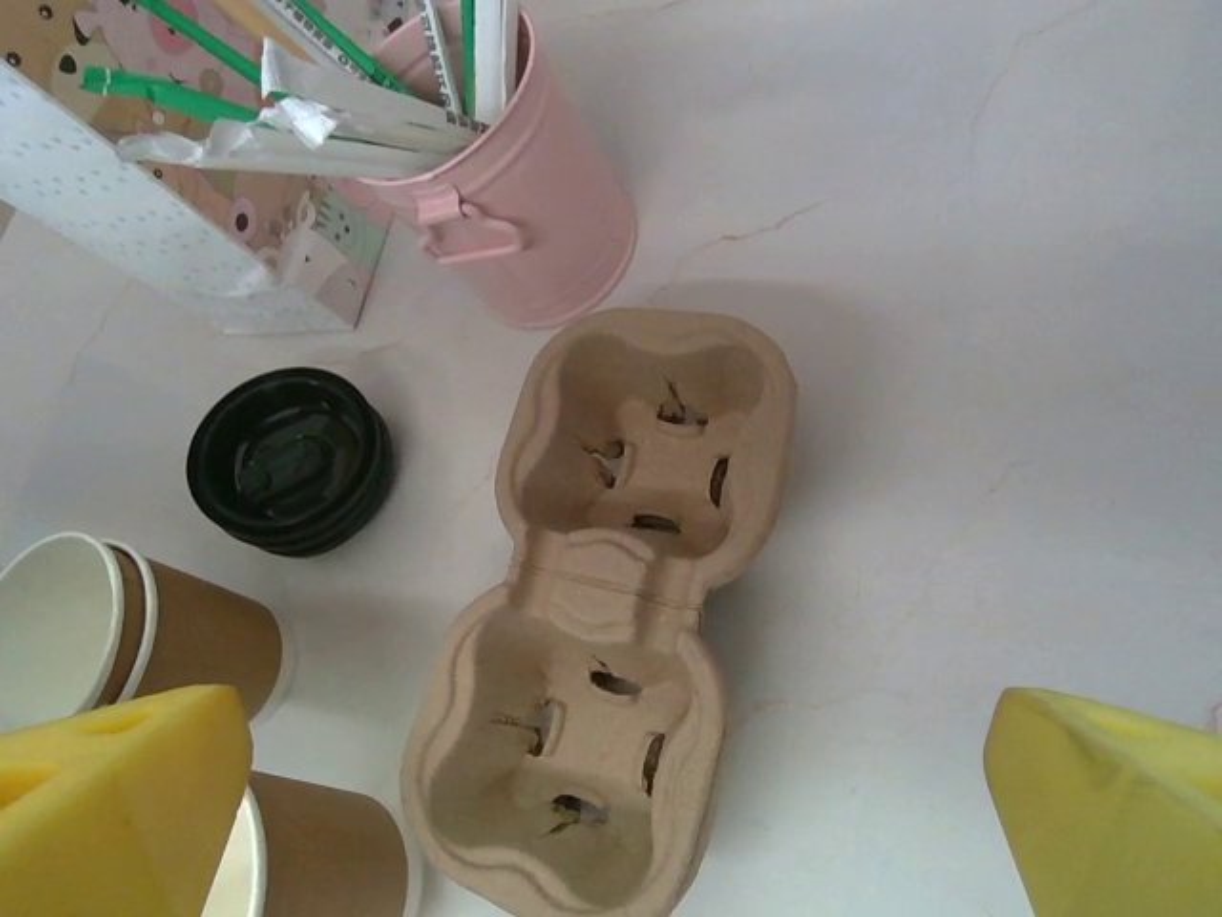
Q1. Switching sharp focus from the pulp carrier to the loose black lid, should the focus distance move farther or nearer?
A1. farther

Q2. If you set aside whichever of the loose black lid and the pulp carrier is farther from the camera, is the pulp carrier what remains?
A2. yes

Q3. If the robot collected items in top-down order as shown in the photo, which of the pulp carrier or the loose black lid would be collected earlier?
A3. the loose black lid

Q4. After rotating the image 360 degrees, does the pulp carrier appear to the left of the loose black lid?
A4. no

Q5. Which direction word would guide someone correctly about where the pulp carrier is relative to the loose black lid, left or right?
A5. right

